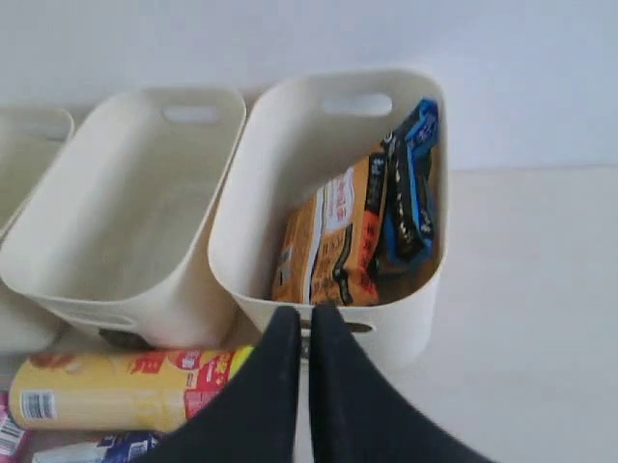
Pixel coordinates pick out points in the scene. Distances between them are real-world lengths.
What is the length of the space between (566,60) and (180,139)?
408 mm

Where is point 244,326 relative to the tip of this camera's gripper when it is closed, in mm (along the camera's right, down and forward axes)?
(-63, 86, 367)

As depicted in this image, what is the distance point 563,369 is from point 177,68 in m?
0.457

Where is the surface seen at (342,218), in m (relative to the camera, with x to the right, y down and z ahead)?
(0.031, 0.007, 0.424)

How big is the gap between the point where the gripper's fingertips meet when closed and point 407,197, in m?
0.282

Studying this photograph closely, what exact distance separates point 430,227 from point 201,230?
181 mm

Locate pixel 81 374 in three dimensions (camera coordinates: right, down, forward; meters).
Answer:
(-0.197, 0.143, 0.419)

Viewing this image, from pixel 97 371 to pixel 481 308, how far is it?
351 mm

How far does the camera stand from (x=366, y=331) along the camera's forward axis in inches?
14.00

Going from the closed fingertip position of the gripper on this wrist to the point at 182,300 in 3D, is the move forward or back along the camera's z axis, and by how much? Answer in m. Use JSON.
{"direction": "forward", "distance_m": 0.268}

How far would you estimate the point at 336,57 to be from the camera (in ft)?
1.488

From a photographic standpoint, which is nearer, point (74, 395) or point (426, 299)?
point (426, 299)

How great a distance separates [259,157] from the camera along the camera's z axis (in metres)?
0.463

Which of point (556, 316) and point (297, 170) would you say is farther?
point (297, 170)

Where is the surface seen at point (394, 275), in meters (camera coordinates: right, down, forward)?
(0.076, 0.056, 0.415)

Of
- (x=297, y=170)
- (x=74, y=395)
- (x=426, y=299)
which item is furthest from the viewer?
(x=297, y=170)

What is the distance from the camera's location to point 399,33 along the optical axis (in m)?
0.424

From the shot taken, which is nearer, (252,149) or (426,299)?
(426,299)

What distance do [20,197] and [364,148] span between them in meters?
0.402

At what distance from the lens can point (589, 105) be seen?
17.98 inches

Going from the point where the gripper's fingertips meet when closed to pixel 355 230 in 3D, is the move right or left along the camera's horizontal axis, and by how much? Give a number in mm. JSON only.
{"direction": "right", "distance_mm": 41}

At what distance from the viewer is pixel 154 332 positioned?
1.332 feet

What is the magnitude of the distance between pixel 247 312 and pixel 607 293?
0.323 m

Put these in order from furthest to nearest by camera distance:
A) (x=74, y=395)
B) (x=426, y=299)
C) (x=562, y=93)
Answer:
(x=562, y=93), (x=74, y=395), (x=426, y=299)

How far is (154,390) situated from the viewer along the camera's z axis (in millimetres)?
396

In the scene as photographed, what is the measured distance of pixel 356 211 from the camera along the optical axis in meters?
0.408

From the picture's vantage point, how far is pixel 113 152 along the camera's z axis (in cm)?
53.4
